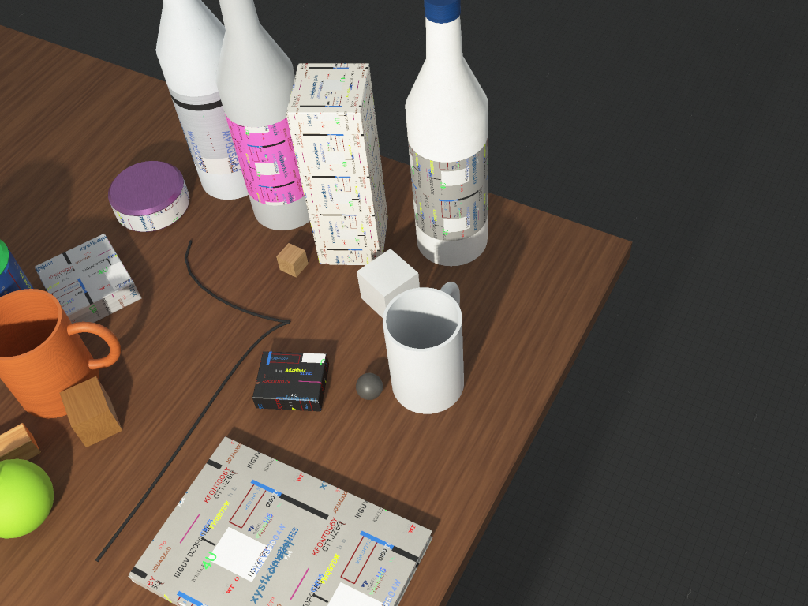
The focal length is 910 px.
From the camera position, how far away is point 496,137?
230.0 cm

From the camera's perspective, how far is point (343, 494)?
0.791 metres

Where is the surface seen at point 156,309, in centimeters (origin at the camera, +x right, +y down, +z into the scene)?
(-25.8, 0.7, 94.9)

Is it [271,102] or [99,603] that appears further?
[271,102]

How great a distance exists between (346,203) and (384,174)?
0.550 feet

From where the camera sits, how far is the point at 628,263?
202.4cm

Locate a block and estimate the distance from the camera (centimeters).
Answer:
(292, 259), 94.9 centimeters

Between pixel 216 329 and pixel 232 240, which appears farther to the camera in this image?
pixel 232 240

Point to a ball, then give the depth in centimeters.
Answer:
(369, 386), 84.5 centimeters

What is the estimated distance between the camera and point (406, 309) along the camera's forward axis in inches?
32.49

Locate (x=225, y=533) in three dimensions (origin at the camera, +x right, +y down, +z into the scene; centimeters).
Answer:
(-15.3, 19.7, 77.7)

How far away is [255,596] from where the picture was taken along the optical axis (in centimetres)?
74.1

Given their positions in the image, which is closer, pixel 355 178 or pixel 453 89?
pixel 453 89

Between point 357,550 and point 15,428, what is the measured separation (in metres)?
0.344

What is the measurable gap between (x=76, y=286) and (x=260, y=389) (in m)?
0.241

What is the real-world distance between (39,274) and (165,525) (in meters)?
0.330

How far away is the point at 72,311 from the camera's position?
920 millimetres

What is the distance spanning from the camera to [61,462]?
846 millimetres

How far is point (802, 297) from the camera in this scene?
6.346ft
